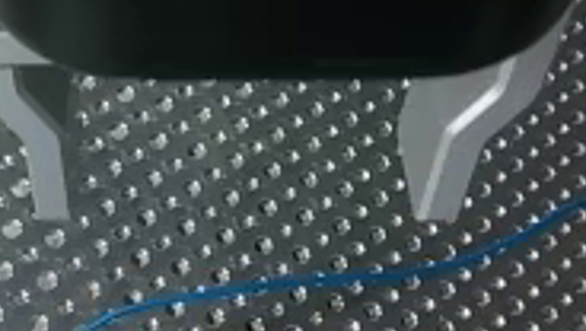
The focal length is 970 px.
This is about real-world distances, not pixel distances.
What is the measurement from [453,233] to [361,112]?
79mm

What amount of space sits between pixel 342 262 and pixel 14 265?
16.2 cm

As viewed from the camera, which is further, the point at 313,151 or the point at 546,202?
the point at 546,202

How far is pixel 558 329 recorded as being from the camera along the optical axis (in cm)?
52.4

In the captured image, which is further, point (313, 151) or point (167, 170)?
point (313, 151)

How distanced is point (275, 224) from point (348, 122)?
0.08 meters

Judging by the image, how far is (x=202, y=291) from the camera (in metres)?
0.44

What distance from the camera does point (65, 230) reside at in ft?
1.41

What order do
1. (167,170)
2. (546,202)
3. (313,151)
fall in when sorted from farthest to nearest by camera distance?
(546,202) > (313,151) > (167,170)

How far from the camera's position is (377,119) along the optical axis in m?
0.52

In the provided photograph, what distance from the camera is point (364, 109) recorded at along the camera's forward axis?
52.3cm

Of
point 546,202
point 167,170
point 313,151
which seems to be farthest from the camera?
point 546,202

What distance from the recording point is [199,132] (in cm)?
47.7

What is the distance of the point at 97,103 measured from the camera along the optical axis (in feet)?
1.51

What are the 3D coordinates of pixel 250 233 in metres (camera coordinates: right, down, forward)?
(-0.021, 0.033, 0.468)

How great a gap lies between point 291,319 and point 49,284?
0.12 metres

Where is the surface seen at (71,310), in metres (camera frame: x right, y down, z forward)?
(-0.097, 0.064, 0.418)

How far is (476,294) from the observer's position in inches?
20.18

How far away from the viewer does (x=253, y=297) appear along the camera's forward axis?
1.493 ft

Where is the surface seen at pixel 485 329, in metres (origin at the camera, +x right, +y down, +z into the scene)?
(0.096, 0.083, 0.504)

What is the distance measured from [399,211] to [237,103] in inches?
3.96

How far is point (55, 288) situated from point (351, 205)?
6.28 inches
